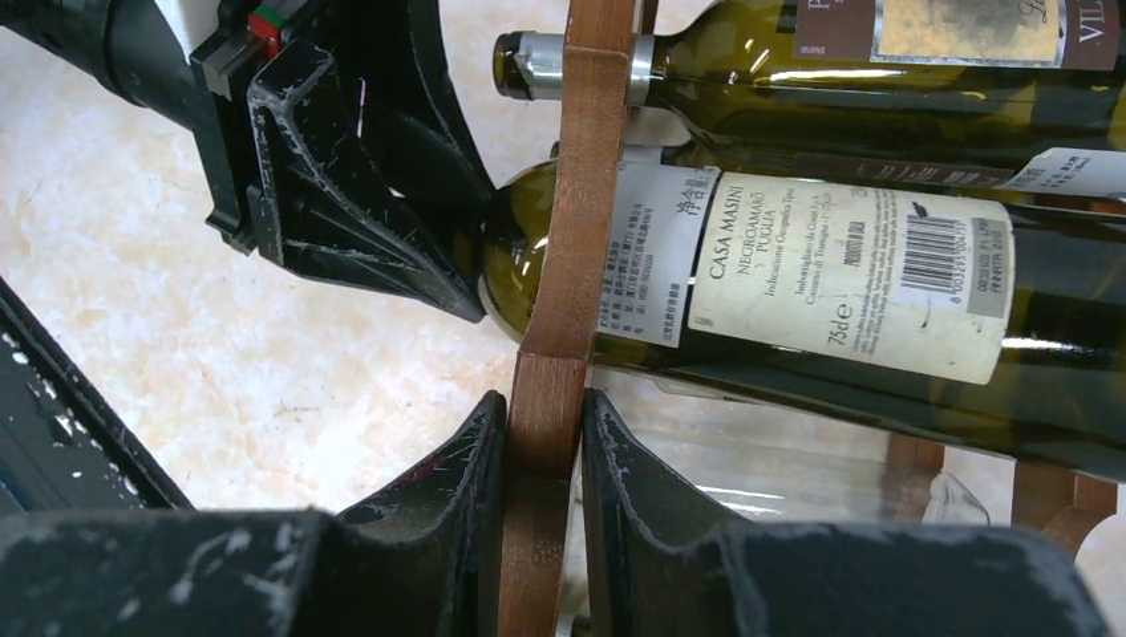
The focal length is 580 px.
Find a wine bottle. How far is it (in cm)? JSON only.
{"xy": [908, 312], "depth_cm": 15.4}
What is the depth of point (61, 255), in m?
0.413
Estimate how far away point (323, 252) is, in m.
0.208
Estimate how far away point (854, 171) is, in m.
0.243
